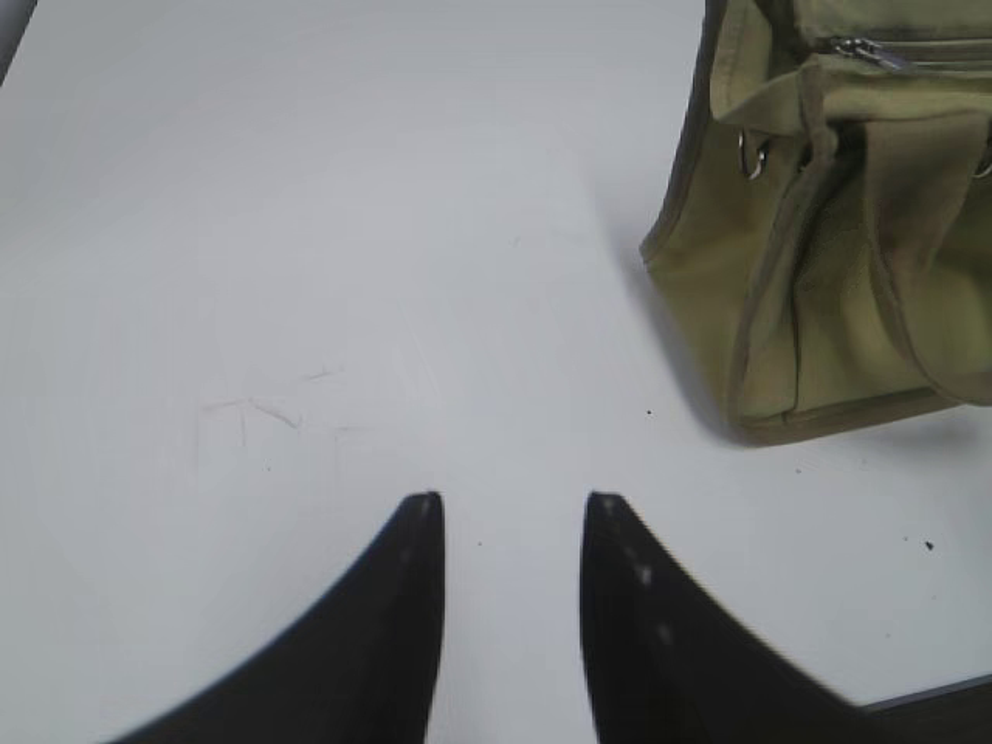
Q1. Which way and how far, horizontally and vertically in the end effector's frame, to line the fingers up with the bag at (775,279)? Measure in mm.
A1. right by 124 millimeters and down by 22 millimeters

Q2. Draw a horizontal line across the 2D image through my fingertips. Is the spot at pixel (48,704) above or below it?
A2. below

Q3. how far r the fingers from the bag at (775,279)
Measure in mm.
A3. 272 millimeters

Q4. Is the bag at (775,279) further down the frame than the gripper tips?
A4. no

